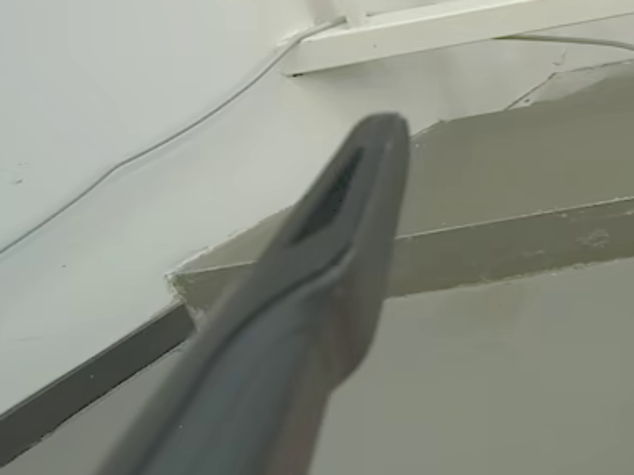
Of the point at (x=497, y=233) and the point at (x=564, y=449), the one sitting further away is the point at (x=497, y=233).
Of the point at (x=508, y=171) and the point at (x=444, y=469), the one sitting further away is the point at (x=508, y=171).
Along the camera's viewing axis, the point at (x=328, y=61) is 89 centimeters out.
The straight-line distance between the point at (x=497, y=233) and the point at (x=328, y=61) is 26 centimeters.
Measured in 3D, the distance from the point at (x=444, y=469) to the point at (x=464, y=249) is 23 centimeters.
